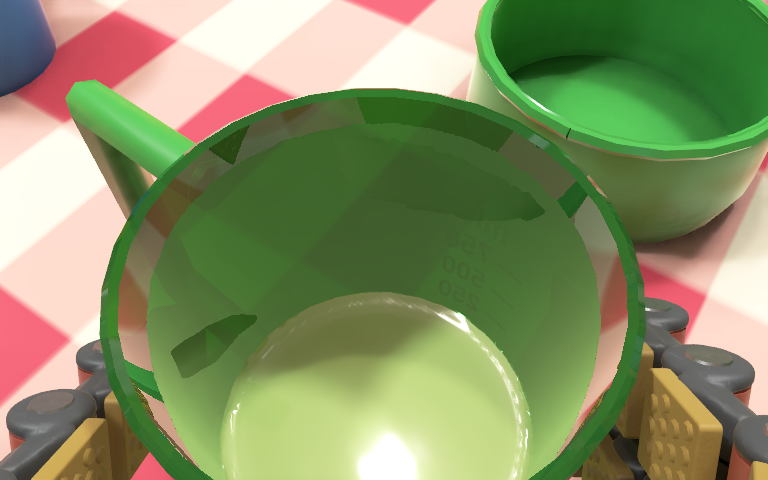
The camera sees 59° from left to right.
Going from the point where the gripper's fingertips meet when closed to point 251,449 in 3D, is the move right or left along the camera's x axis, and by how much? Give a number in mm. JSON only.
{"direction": "left", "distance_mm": 33}

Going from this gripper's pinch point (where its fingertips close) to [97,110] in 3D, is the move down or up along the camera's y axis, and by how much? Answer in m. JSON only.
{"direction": "up", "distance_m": 0.061}

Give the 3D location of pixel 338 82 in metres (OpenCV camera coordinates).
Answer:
(-0.022, -0.077, 0.334)

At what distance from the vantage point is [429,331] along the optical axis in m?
0.199

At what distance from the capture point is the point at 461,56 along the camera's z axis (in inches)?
13.62

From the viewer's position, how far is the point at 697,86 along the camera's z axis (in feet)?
1.061

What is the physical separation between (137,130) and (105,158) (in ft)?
0.080

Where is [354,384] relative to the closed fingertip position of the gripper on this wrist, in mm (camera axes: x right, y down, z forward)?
(-6, 9, 22)

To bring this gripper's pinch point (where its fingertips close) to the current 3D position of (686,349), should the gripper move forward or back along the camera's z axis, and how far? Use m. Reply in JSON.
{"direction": "back", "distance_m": 0.044}

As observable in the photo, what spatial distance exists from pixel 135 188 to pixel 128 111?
0.103ft

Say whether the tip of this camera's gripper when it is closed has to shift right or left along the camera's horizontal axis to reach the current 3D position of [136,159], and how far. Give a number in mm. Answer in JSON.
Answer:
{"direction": "left", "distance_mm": 54}

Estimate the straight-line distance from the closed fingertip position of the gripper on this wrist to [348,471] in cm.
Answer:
3.0

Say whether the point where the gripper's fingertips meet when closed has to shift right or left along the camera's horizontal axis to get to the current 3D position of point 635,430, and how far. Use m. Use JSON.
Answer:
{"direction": "right", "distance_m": 0.049}

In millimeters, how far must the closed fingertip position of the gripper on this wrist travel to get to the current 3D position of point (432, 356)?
32

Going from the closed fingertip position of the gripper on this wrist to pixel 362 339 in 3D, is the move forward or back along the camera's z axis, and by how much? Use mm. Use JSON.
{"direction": "forward", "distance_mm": 31}

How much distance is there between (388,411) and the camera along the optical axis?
184mm

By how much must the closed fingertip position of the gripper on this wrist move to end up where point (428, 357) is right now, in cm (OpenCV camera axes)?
(1.4, 0.2, 2.8)

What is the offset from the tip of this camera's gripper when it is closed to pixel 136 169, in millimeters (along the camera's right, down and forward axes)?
(-64, -49, 14)

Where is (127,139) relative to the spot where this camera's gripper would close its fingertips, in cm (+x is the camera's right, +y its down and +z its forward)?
(-5.6, -5.3, -1.3)
